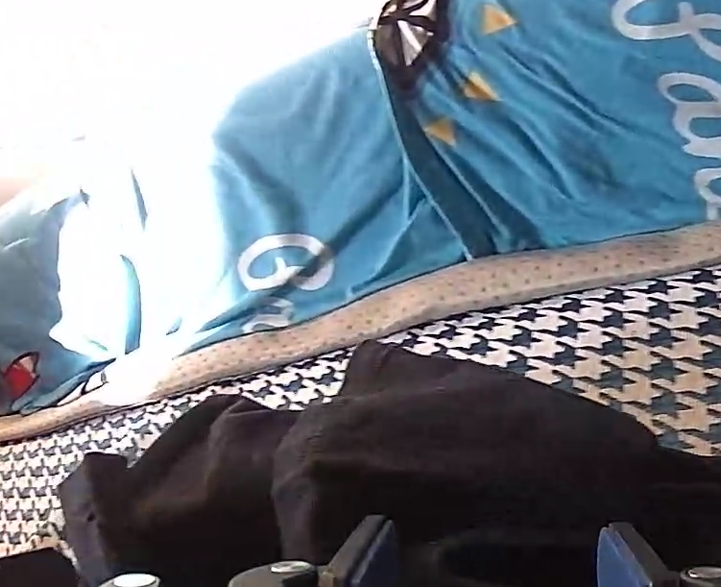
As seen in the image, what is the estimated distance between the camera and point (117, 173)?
520 millimetres

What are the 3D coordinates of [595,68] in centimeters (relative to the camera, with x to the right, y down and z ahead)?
(12.6, -12.8, 37.1)

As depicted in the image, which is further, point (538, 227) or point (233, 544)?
point (538, 227)

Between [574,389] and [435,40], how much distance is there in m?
0.218

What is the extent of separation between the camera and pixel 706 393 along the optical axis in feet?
0.917

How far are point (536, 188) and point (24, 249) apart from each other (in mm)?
432

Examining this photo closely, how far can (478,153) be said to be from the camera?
40.9cm

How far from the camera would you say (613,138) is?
0.380 meters

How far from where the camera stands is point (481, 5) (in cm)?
39.4

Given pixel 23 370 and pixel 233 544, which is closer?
pixel 233 544

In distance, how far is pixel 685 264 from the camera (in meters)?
0.350

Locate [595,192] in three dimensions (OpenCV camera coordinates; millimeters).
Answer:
(132, -59, 391)

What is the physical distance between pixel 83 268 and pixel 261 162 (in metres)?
0.194

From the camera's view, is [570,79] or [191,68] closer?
[570,79]

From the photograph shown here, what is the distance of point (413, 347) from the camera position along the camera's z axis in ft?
1.367

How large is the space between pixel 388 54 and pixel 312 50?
0.205ft

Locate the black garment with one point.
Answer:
(684, 498)

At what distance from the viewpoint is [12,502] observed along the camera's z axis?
50.1cm
